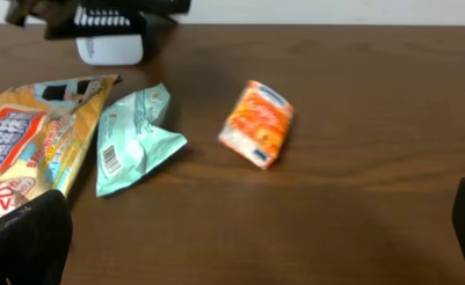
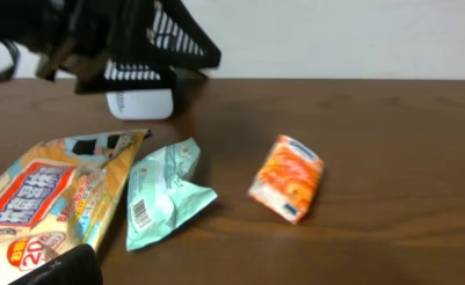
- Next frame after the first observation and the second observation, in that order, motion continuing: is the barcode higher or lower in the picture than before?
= lower
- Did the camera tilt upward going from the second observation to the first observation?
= no
